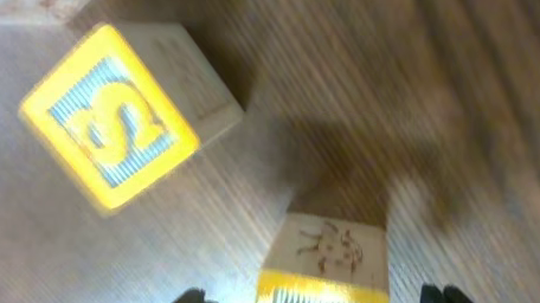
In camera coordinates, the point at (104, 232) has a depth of 13 cm.
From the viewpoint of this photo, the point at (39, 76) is 12 cm away.
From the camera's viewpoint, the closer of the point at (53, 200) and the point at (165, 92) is the point at (165, 92).
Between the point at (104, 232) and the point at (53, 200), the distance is 2 cm.
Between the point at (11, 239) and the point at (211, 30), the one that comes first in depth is the point at (211, 30).
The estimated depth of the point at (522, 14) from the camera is 9 cm.
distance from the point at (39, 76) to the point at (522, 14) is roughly 13 cm
